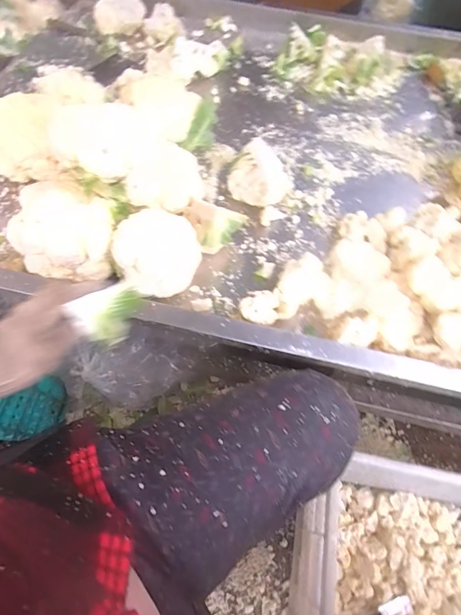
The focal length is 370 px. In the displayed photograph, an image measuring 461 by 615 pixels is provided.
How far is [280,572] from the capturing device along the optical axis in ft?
2.423

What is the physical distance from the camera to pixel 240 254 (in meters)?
0.670

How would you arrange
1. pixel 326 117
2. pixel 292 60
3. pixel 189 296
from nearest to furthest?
pixel 189 296, pixel 326 117, pixel 292 60

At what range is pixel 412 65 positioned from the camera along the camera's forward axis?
3.279 ft

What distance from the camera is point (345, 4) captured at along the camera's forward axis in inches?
42.44

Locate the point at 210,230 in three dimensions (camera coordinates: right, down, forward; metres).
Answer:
(-0.033, -0.125, 0.600)

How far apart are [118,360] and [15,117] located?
0.491 metres

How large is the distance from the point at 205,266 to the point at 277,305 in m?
0.159

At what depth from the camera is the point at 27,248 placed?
53.3cm

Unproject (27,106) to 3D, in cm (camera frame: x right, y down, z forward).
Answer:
(-36.1, -35.8, 65.7)

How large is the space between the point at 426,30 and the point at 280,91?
0.429 meters

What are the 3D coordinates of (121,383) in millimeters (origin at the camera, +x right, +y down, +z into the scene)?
(-195, 136, 659)

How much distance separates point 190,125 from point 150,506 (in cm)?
66.5

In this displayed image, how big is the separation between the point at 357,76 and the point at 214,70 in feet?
1.221

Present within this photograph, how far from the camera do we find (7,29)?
1.054m

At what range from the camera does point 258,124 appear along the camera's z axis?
0.859 m

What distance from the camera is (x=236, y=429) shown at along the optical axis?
401mm

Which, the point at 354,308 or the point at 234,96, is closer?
the point at 354,308

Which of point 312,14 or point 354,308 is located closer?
point 354,308

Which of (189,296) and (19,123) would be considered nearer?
(189,296)

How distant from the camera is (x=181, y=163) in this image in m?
0.692

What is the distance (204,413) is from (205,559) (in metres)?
0.143

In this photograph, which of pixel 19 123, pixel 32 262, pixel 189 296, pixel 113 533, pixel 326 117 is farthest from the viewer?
pixel 326 117
